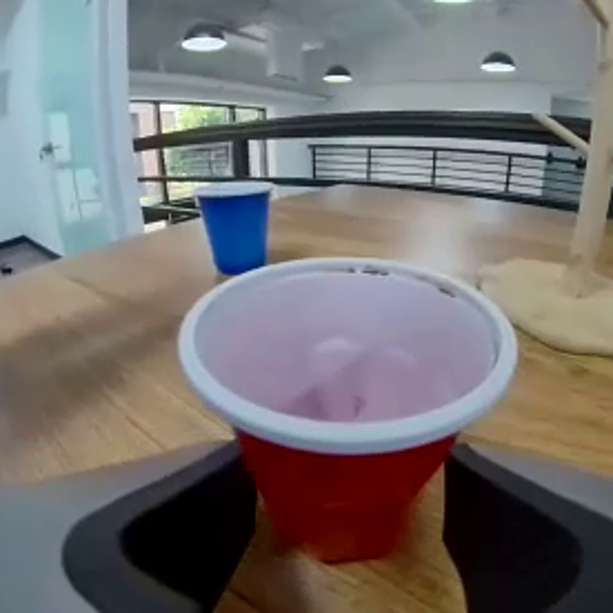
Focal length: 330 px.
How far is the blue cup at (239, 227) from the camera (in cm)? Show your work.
Physical span: about 5.1 cm
Edges: (205, 227), (265, 227)
Apparent span = 265 - 205 = 60 px
Distance = focal length * physical span / apparent span = 330 * 5.1 / 60 = 28.0 cm
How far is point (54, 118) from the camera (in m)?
1.548
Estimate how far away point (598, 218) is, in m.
0.206
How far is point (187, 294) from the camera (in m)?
0.254
